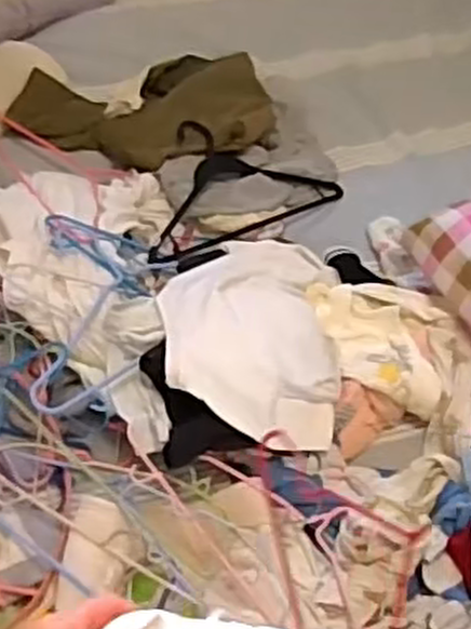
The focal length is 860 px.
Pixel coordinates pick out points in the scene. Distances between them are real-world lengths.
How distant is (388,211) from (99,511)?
64.9 centimetres

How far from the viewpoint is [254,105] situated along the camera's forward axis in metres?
1.278

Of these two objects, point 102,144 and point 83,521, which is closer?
point 83,521

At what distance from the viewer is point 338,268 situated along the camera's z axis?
3.853ft

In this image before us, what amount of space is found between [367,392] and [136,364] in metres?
0.283

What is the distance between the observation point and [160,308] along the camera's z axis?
1037 millimetres

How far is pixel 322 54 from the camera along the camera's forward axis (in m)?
1.444

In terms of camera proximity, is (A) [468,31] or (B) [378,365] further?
(A) [468,31]

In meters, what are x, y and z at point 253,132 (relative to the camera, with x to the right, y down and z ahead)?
(0.027, -0.268, 1.275)

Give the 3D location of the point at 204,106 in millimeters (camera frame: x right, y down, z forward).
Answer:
(-44, -301, 1259)

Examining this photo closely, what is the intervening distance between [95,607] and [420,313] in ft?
2.501

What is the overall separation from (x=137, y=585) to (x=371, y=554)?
25.7 centimetres

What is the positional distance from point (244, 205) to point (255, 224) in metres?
0.031

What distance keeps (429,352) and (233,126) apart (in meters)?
0.438

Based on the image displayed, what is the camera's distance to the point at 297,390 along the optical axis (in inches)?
38.24

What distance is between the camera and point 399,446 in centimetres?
108.5

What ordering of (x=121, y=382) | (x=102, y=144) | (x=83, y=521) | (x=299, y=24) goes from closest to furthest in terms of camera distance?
1. (x=83, y=521)
2. (x=121, y=382)
3. (x=102, y=144)
4. (x=299, y=24)

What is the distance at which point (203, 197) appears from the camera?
123.4 centimetres

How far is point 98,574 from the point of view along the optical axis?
908mm

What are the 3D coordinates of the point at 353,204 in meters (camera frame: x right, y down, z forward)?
(0.181, -0.166, 1.309)

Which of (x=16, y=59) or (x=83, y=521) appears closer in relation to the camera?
(x=83, y=521)

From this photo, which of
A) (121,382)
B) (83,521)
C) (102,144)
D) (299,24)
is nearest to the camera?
(83,521)

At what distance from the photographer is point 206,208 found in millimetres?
1226
